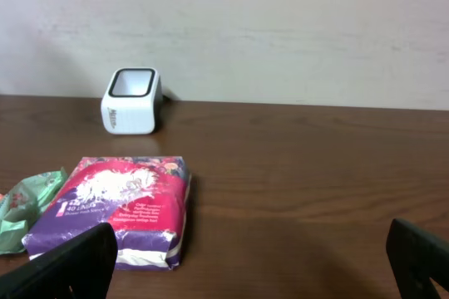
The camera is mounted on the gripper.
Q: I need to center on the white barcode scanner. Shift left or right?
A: Left.
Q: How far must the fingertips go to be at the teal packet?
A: 0.273 metres.
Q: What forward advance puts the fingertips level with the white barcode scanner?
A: 0.371 metres.
